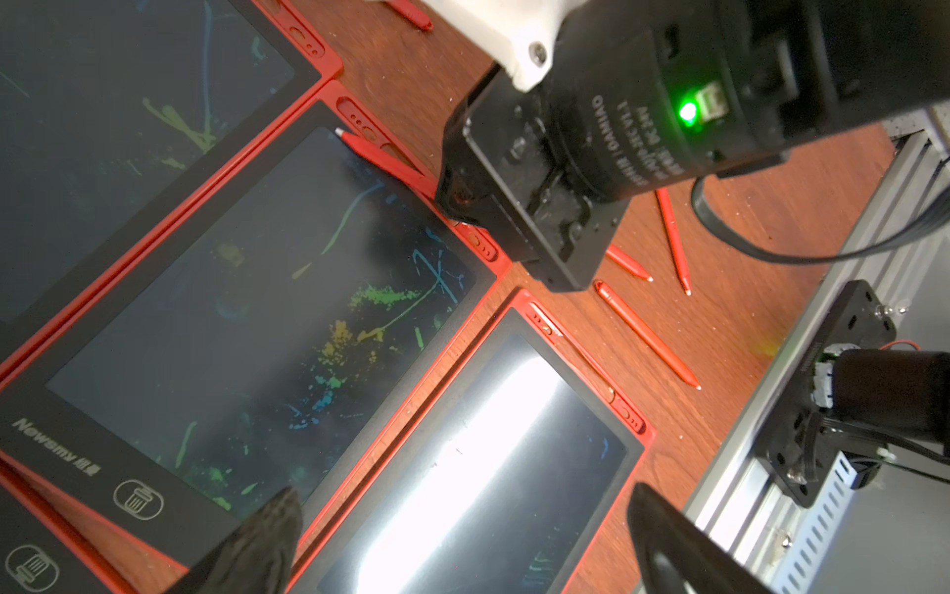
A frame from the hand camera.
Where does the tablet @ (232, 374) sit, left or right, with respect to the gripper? left
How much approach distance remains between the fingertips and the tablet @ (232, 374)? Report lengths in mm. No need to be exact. 72 millimeters
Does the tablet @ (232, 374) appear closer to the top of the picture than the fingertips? yes
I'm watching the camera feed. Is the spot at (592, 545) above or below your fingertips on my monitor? below
